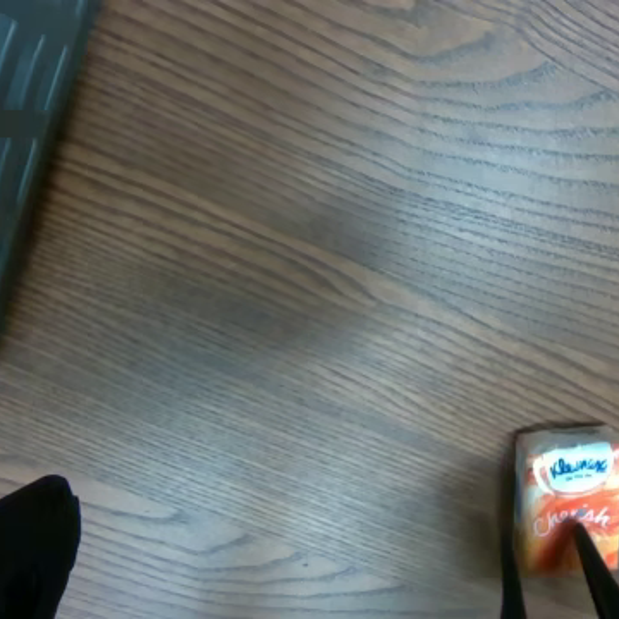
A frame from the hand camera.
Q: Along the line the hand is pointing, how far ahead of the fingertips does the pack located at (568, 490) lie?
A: 14 cm
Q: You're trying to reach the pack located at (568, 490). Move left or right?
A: Right
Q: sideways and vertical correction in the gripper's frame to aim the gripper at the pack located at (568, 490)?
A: Right 10 cm, then down 13 cm
